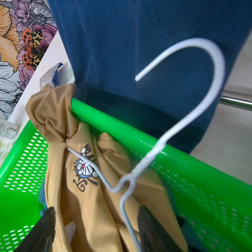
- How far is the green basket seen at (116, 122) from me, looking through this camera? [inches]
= 6.6
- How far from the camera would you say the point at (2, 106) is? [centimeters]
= 48.3
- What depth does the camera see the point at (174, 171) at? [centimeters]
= 14.3
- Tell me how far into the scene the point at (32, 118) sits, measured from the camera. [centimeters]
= 22.0
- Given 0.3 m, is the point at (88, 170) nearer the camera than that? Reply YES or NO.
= YES
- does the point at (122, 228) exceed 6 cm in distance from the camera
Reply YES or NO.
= YES
